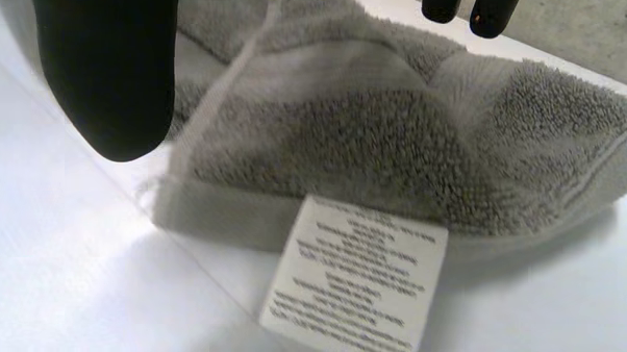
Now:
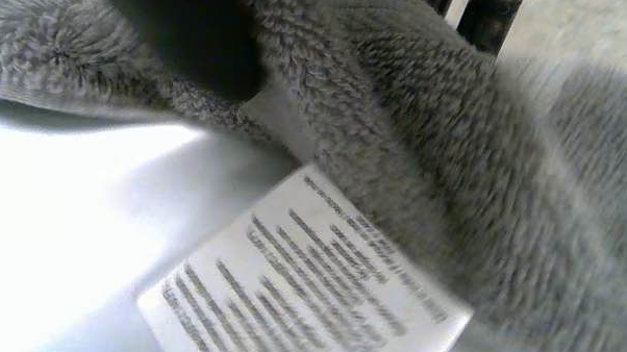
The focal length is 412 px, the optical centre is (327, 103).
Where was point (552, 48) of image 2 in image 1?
[535, 25]
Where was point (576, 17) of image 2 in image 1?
out of view
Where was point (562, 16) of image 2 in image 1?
out of view
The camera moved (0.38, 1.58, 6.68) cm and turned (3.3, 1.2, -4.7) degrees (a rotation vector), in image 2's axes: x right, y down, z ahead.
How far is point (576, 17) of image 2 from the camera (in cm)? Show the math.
Same point in image 1: out of view, so can't triangulate
Depth ≈ 47.1 cm
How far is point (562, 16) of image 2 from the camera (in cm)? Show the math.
Same point in image 1: out of view, so can't triangulate
Depth ≈ 47.9 cm
